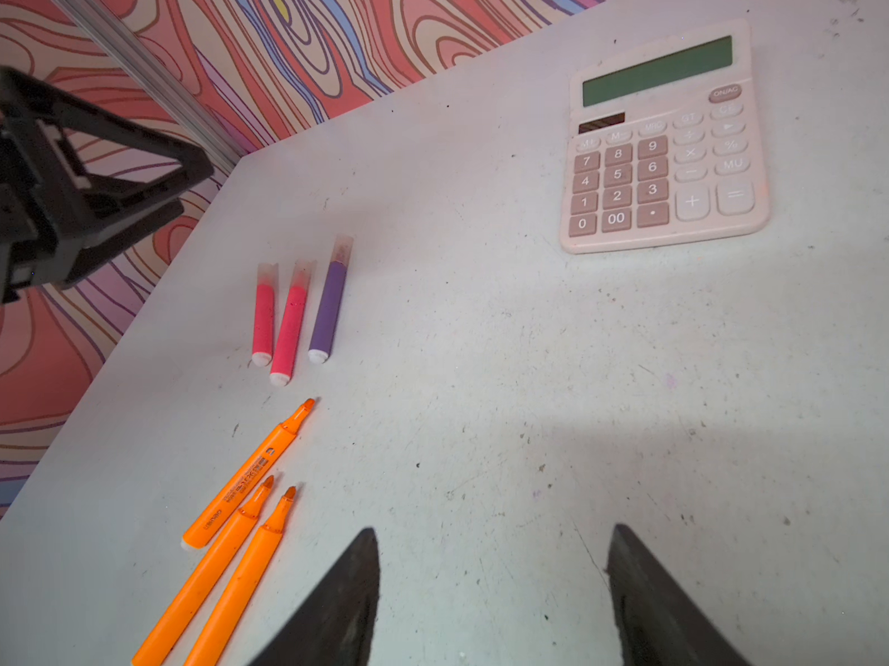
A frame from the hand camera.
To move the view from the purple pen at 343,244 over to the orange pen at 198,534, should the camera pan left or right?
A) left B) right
A)

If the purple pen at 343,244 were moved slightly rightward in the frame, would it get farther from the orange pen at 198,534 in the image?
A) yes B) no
A)

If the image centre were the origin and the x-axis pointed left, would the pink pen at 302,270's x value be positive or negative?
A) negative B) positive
B)

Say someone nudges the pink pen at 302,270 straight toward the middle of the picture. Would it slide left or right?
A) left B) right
B)

